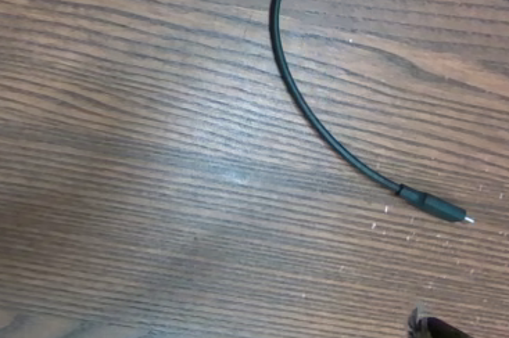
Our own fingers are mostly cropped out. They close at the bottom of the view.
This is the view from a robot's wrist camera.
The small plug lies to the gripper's right.
